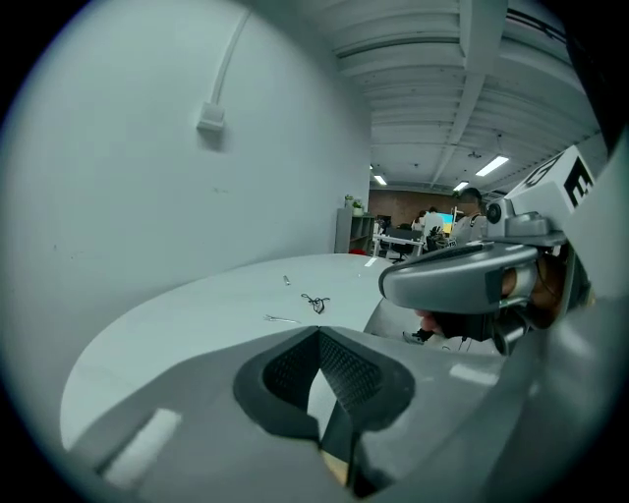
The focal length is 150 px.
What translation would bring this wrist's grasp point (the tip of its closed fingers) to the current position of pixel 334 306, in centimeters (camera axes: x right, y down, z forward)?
(4.3, 9.1, 28.2)

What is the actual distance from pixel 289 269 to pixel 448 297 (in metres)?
0.581

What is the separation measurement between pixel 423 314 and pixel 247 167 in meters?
0.701

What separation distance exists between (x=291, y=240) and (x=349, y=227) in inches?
23.09

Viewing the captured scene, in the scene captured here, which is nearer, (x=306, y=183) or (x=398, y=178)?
(x=306, y=183)

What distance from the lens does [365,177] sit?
170.2cm

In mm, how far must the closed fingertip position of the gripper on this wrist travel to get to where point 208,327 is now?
316

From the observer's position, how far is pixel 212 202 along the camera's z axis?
1.496 feet

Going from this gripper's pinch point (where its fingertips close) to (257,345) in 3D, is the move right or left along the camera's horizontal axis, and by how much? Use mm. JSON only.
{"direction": "left", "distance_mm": 41}

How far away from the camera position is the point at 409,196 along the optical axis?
14.606ft

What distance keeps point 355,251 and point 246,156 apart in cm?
125.8

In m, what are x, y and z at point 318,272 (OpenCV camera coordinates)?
(0.012, 0.079, 0.606)

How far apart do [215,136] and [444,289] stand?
2.287ft

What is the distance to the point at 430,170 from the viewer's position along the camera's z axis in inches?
126.43

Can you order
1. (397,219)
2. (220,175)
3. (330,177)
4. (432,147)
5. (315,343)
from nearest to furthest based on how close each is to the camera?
(315,343) → (220,175) → (330,177) → (432,147) → (397,219)

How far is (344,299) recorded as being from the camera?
424 millimetres

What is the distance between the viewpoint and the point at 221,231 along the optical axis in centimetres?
50.9

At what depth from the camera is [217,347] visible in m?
0.226

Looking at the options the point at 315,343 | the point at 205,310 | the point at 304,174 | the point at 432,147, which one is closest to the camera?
the point at 315,343

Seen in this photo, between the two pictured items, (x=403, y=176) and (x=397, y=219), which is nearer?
(x=403, y=176)

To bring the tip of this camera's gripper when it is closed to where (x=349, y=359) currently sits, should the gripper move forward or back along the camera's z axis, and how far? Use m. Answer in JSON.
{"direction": "back", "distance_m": 0.039}

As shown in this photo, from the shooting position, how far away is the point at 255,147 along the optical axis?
1.734 ft

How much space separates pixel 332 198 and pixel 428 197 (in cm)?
508.1

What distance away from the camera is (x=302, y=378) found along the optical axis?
0.260 ft

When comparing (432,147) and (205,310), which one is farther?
(432,147)

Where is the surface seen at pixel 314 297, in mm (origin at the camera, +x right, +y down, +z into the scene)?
(-6, 130, 429)

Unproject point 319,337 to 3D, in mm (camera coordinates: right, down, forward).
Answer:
(3, 62, 100)
